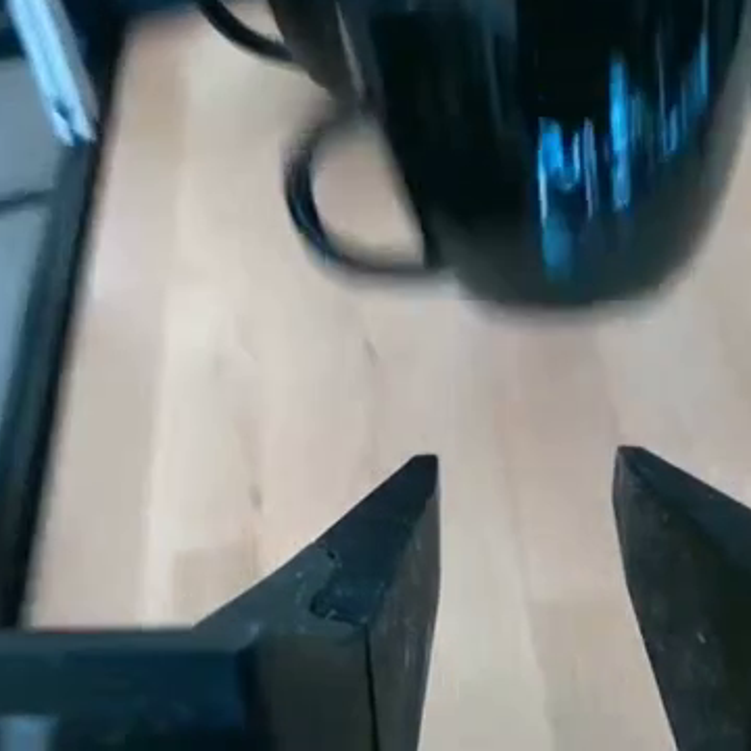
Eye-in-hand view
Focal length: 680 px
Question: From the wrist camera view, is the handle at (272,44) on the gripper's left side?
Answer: yep

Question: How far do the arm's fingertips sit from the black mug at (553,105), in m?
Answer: roughly 0.082 meters

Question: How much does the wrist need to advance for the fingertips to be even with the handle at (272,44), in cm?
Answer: roughly 27.6 centimeters

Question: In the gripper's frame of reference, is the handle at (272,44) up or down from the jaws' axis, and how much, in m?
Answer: 0.091 meters up

